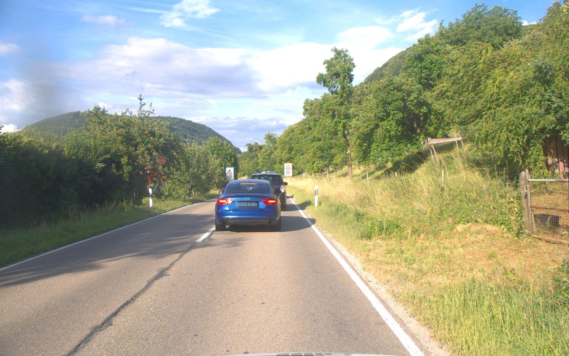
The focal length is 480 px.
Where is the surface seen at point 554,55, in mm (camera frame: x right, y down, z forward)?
(8694, -3753, 15698)

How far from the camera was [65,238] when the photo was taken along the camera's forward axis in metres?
11.6

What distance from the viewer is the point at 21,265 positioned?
8.46 m

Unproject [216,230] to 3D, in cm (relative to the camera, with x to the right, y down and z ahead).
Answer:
(-207, 147, 1353)

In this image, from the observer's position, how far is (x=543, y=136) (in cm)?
1547

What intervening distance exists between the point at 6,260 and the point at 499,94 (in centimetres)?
1565

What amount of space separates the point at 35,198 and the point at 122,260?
1299 cm

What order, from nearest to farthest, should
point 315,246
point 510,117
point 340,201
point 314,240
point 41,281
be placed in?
point 41,281, point 315,246, point 314,240, point 510,117, point 340,201

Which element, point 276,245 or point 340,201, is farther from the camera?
point 340,201

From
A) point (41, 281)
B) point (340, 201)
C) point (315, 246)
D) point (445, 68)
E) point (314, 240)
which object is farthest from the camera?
point (340, 201)

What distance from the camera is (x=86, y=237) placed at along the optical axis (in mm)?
12395

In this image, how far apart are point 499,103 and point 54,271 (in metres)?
14.8

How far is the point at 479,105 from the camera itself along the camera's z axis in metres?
16.2

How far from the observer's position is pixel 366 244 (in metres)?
9.77

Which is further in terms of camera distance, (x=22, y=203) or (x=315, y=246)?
(x=22, y=203)

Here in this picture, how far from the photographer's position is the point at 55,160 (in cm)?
2053

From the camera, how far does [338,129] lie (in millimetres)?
35595

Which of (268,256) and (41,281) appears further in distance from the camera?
(268,256)

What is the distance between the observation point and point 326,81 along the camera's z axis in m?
36.4

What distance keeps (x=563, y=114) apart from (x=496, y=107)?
2217 millimetres

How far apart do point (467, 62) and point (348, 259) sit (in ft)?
36.8

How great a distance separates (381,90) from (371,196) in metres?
11.4

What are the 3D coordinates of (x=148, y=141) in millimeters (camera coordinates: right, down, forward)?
(-9428, -2132, 32017)
